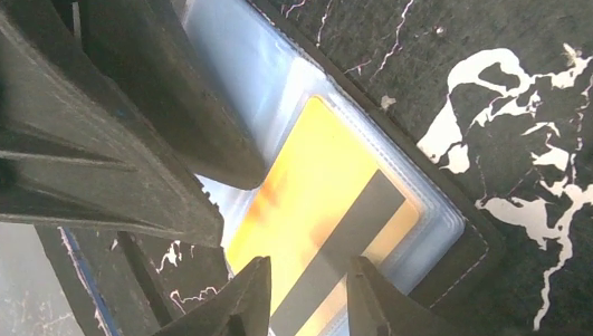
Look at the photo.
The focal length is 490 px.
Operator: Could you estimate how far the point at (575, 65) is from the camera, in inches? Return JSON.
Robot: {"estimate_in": 4.4}
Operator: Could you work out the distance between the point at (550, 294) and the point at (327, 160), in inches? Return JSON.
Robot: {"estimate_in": 3.0}
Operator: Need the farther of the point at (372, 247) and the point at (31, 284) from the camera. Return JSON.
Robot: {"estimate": "point at (31, 284)"}
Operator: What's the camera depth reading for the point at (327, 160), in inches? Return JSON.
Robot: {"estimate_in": 6.3}
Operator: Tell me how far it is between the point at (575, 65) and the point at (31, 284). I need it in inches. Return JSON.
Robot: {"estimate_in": 19.6}
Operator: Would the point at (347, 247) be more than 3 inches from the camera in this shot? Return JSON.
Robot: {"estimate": true}
